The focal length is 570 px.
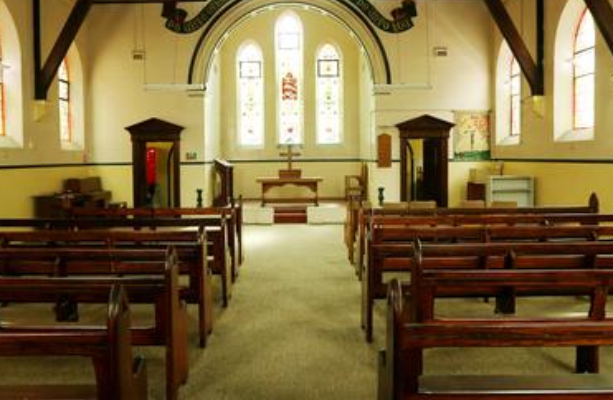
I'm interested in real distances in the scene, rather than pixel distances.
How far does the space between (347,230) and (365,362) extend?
13.8 feet

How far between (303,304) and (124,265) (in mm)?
1795

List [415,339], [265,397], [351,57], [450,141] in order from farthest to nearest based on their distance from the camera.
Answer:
1. [351,57]
2. [450,141]
3. [265,397]
4. [415,339]

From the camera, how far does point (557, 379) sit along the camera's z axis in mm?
2519

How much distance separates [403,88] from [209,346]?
29.1ft

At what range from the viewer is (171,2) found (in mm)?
11715

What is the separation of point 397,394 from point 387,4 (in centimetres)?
1091

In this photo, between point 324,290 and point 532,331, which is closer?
point 532,331

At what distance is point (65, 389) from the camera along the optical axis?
2.43 meters

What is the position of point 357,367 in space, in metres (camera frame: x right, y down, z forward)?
(0.33, 1.10, 3.86)

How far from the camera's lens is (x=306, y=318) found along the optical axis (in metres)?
5.01

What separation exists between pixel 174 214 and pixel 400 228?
3.06 meters

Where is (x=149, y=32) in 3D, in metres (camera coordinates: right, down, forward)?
(-3.36, -3.59, 11.93)

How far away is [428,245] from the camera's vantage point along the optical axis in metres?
4.55

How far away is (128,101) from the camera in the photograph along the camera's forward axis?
39.4 ft

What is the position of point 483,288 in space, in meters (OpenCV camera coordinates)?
(1.15, 0.57, 3.81)

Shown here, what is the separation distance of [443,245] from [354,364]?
3.83 ft

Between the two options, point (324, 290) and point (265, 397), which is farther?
point (324, 290)

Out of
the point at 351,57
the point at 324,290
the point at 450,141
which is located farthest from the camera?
the point at 351,57

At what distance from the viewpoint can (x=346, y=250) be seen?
8.34 metres

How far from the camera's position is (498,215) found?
6.21 meters

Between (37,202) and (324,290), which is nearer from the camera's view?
(324,290)

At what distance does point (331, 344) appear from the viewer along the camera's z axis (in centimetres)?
433
